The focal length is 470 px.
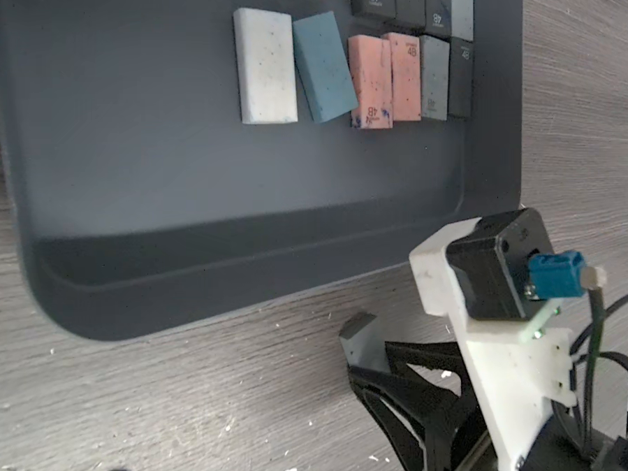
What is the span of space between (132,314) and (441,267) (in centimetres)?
11.3

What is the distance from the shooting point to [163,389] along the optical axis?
209 millimetres

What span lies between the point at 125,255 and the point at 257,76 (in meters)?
0.089

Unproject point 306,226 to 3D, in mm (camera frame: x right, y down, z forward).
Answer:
(-2, -4, 246)

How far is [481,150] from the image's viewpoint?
1.015 ft

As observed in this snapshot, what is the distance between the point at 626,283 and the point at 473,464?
19.23 inches

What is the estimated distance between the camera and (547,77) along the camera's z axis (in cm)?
38.8

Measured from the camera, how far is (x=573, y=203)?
438 millimetres

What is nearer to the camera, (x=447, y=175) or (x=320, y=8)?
(x=320, y=8)

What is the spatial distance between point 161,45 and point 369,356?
0.181 metres

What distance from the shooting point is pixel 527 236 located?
0.566 ft

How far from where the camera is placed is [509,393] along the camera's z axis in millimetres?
180

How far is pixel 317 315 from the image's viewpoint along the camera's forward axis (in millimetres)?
257

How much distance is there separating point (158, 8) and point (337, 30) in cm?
8.3

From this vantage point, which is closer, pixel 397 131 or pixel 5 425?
pixel 5 425

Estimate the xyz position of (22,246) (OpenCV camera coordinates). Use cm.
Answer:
(-8.6, 0.3, 14.8)

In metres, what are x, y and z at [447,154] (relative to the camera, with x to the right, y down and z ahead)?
(0.092, -0.051, 0.309)

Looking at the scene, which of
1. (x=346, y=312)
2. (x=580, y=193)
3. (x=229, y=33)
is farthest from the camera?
(x=580, y=193)

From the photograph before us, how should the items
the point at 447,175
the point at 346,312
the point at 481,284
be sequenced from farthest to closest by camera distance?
the point at 447,175, the point at 346,312, the point at 481,284

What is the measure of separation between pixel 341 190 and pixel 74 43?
13.6 cm

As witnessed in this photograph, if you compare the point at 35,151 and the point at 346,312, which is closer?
the point at 35,151

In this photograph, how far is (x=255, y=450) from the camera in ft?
0.789

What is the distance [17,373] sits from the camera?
0.582 ft
